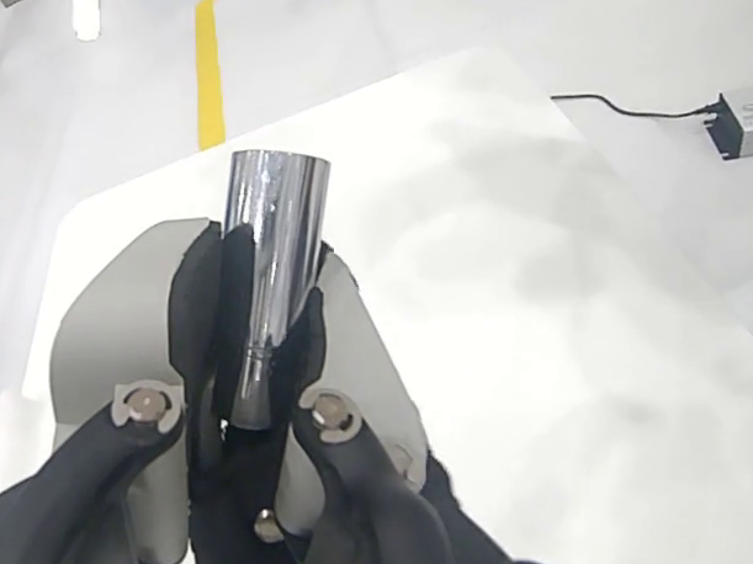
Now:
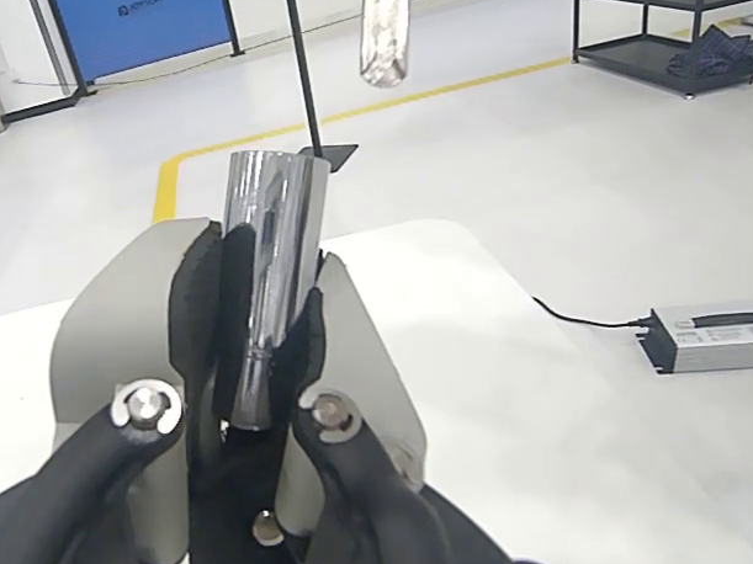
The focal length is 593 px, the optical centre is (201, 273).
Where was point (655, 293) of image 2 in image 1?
[725, 75]
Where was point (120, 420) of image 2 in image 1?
moved
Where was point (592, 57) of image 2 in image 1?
out of view
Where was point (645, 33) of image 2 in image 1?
out of view
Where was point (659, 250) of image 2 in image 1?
[734, 26]
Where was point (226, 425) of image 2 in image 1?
moved
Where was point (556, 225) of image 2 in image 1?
[623, 12]
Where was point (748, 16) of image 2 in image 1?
out of view
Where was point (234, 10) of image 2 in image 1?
out of view
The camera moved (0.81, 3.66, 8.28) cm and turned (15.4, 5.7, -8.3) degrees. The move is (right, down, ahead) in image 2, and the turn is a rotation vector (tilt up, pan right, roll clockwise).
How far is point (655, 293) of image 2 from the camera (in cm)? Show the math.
Match in image 1: (725, 75)
Lens distortion: too large to triangulate
Depth ≈ 139.0 cm
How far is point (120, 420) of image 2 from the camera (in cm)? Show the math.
Match in image 1: it moved, so can't triangulate
Depth ≈ 8.0 cm
